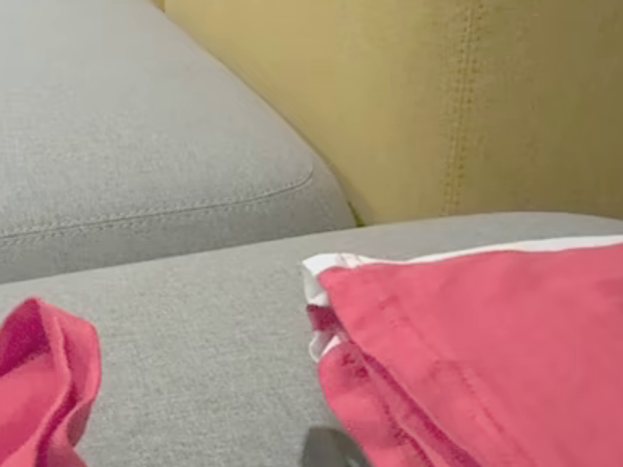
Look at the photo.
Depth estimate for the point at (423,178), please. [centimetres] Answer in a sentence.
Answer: Relative to the camera, the point at (423,178) sits at a depth of 59.5 cm.
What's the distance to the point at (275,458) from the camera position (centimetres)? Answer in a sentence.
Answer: Along the camera's viewing axis, the point at (275,458) is 23.6 cm out.
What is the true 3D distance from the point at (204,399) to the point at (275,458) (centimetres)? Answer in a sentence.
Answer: As the crow flies, the point at (204,399) to the point at (275,458) is 3.9 cm.
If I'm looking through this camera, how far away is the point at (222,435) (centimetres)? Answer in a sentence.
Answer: The distance from the camera to the point at (222,435) is 24.4 cm.
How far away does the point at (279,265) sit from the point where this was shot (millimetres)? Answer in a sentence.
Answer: Along the camera's viewing axis, the point at (279,265) is 385 mm out.
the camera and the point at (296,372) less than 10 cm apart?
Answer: No.
